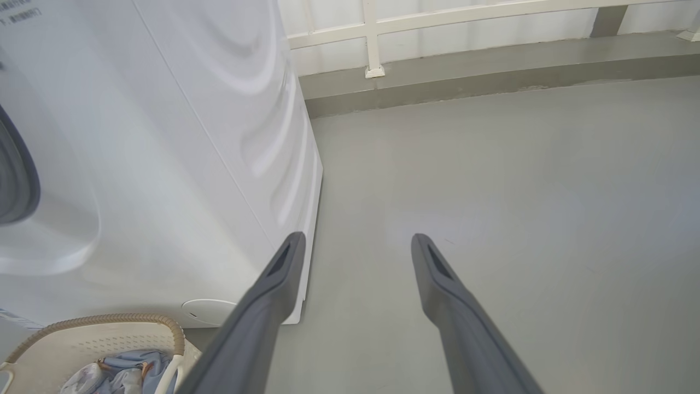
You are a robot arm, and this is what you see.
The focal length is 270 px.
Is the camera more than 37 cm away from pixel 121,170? No
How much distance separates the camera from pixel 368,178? Maybe 69.5 cm.
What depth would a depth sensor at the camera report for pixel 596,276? 41.2 cm.
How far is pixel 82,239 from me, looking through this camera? Its depth is about 27.3 cm.
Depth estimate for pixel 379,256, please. It's 51.2 cm away.
